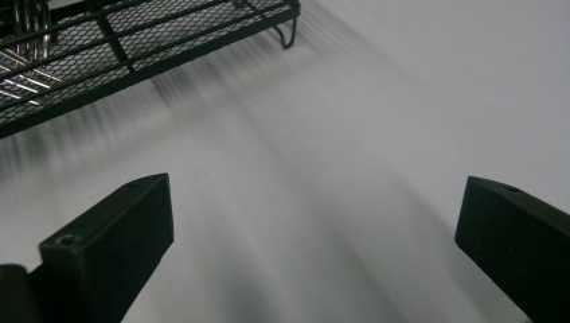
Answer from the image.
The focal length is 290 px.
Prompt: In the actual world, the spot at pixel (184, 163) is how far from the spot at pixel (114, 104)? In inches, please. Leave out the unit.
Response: 2.6

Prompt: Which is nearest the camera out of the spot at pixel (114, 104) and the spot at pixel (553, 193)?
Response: spot at pixel (553, 193)

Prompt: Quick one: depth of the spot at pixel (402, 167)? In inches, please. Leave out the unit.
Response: 6.0

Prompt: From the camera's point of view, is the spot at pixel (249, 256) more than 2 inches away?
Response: Yes.

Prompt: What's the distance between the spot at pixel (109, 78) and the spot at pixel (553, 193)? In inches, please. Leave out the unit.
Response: 9.2

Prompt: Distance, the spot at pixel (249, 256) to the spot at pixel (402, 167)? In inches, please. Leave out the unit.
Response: 3.5

